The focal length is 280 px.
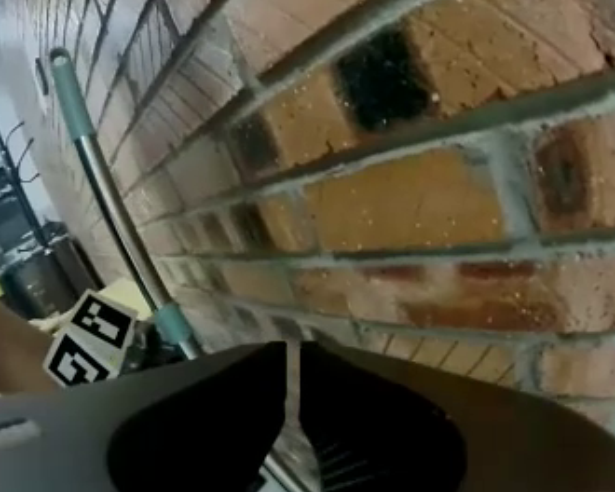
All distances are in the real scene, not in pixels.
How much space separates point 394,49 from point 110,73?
336 millimetres

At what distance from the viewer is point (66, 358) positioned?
189 mm

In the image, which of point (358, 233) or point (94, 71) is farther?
point (94, 71)

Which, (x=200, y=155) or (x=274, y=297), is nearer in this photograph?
(x=200, y=155)

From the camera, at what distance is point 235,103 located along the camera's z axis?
16.8cm

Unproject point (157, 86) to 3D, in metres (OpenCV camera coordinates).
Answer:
(-0.137, -0.142, 0.210)

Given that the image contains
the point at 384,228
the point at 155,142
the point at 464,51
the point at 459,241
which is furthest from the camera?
the point at 155,142

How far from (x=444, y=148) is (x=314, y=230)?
10.1cm

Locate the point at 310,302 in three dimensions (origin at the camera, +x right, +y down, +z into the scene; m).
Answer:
(0.003, 0.049, 0.244)

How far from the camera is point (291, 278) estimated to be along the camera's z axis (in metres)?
0.240

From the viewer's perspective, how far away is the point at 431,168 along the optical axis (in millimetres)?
119

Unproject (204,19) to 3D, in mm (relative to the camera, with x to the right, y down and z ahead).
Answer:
(-67, -147, 142)

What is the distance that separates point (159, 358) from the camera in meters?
0.260

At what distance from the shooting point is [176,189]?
0.941ft

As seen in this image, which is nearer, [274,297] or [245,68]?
[245,68]

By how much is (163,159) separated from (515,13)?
30.8cm

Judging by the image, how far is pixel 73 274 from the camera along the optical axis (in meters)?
2.134

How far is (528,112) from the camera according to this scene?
8.3cm

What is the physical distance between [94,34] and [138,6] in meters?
0.145

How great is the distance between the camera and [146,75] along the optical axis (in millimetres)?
212

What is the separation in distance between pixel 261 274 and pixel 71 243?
9.338 feet

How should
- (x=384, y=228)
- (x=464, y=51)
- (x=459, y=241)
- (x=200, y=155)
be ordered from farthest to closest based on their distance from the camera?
(x=200, y=155), (x=384, y=228), (x=459, y=241), (x=464, y=51)

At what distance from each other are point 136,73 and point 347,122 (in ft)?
0.775
